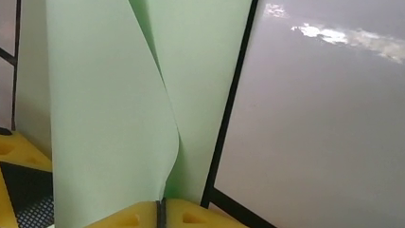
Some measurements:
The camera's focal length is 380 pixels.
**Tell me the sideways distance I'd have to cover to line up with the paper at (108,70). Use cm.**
left by 1.4cm

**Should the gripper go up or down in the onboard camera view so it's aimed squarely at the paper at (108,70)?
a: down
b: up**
b

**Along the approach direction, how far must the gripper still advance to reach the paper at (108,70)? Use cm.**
2.3cm

